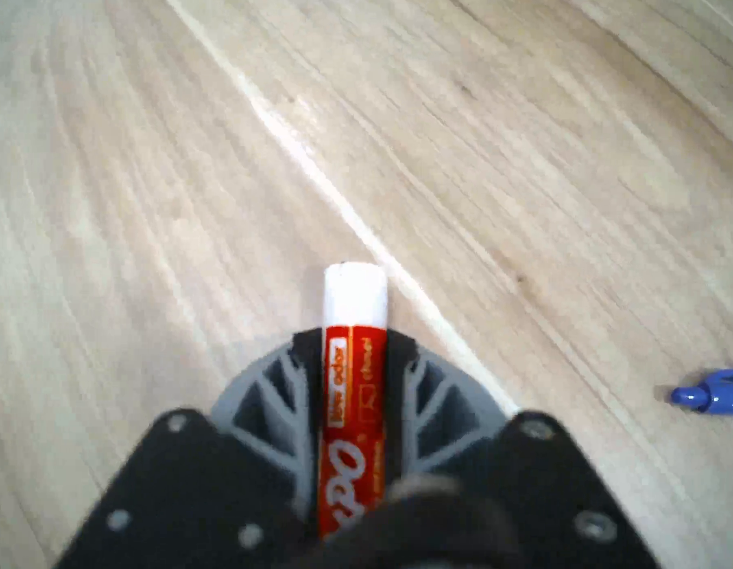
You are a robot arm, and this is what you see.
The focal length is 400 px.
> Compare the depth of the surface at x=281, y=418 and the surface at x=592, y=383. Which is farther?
The surface at x=592, y=383, I'd say.
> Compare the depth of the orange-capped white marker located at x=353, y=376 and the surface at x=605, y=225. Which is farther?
The surface at x=605, y=225, I'd say.
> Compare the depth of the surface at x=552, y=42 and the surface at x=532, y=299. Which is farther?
The surface at x=552, y=42, I'd say.
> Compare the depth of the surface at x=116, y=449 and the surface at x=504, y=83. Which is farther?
The surface at x=504, y=83, I'd say.
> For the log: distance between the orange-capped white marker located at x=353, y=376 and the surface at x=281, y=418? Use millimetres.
It's about 23 millimetres.
